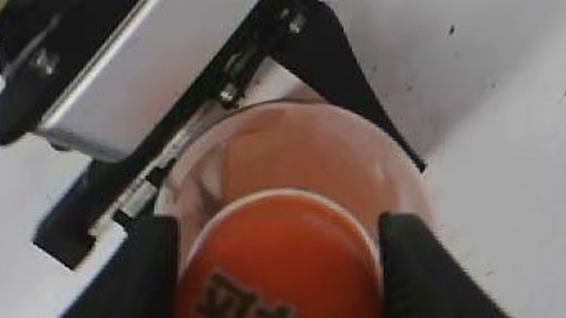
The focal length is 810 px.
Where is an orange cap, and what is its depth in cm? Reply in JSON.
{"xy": [279, 289], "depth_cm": 10.7}
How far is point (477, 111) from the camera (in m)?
0.338
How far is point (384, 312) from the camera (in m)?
0.107
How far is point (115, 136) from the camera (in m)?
0.193
